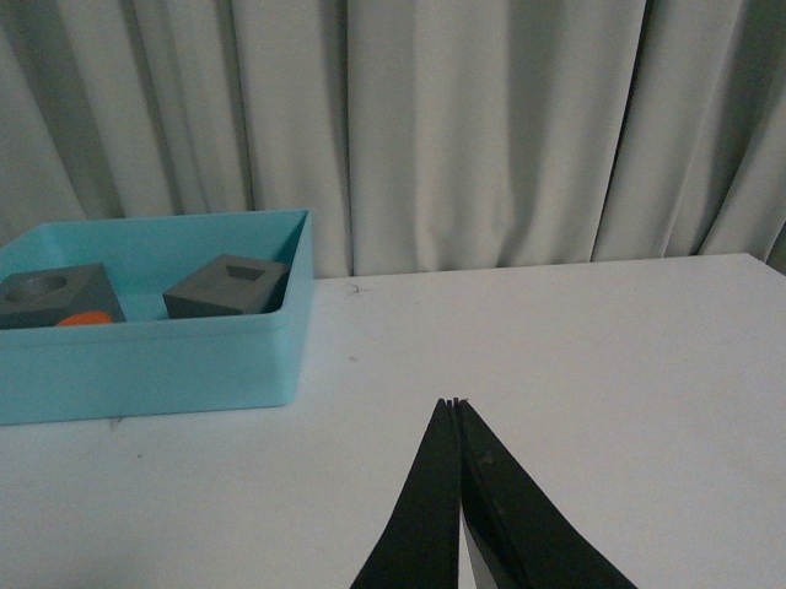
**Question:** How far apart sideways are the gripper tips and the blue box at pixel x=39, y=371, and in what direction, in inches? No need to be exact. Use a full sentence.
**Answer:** The lateral move that lines the hand up with the blue box at pixel x=39, y=371 is 12 inches to the left.

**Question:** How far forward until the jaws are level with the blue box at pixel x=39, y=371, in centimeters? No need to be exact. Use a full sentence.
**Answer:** Projected onto the approach axis, the distance from the fingertips to the blue box at pixel x=39, y=371 comes to 24 centimeters.

